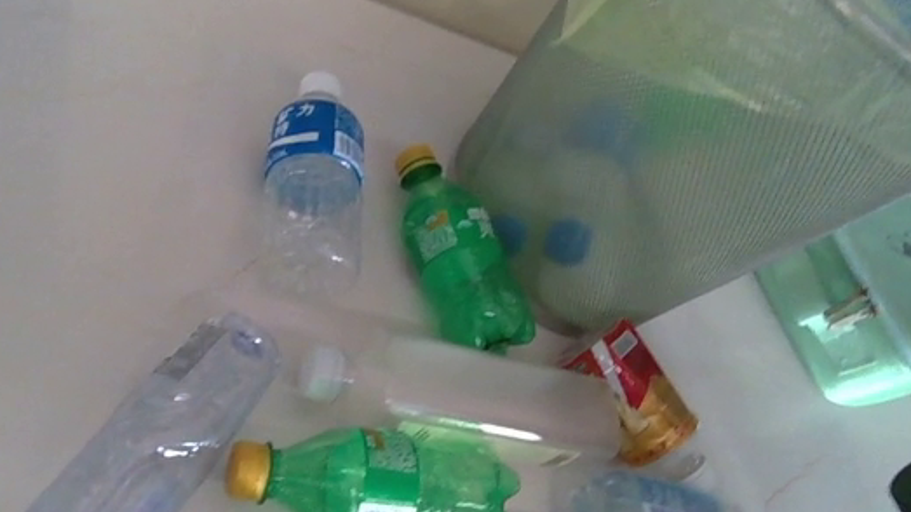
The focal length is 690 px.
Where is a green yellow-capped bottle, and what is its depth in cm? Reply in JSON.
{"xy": [370, 485], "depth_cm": 34.5}
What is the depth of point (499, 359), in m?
0.429
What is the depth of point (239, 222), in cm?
45.1
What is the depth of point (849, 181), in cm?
35.4
